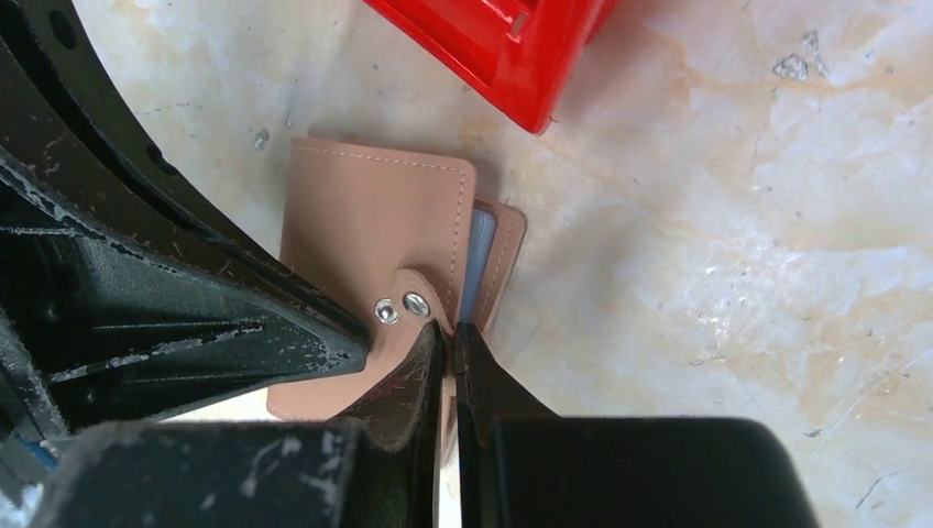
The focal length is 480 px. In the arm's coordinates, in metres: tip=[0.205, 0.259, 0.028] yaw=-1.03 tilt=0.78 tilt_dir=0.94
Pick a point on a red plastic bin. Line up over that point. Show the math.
Red plastic bin: pixel (509, 43)
Going straight down, the gripper lands at: (472, 319)
Offset right in the picture ≈ 0.025 m
Offset up in the picture ≈ 0.073 m
Picture right, in the arm's axes = (cos(yaw), sin(yaw)) = (cos(-1.03), sin(-1.03)) = (0.515, -0.857)
Picture up, in the arm's axes = (-sin(yaw), cos(yaw)) = (0.857, 0.515)
Move = offset right * picture right + offset up * picture up = 0.025 * (0.515, -0.857) + 0.073 * (0.857, 0.515) = (0.075, 0.016) m
Goal = tip + move = (0.205, 0.259) + (0.075, 0.016) = (0.280, 0.275) m
Length of the move = sqrt(0.075^2 + 0.016^2) = 0.077 m
Lined up to begin with (within 0.02 m)? 0.077 >= 0.02, so no
